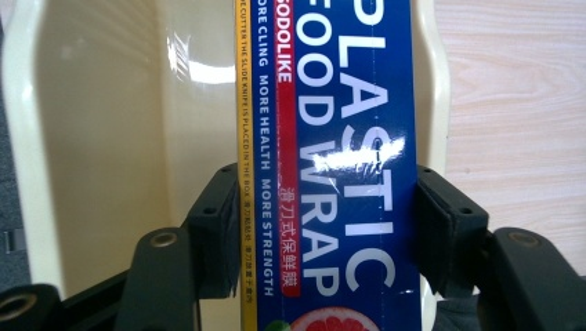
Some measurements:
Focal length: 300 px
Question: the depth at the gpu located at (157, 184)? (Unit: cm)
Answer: no gpu in this image

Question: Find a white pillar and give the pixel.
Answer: no white pillar visible

Question: Guess how far pixel (325, 317) is from the lens. (Unit: cm)
Answer: 8.3 centimeters

Question: Point to any box, then give the depth in cm.
Answer: (332, 171), 8.6 centimeters

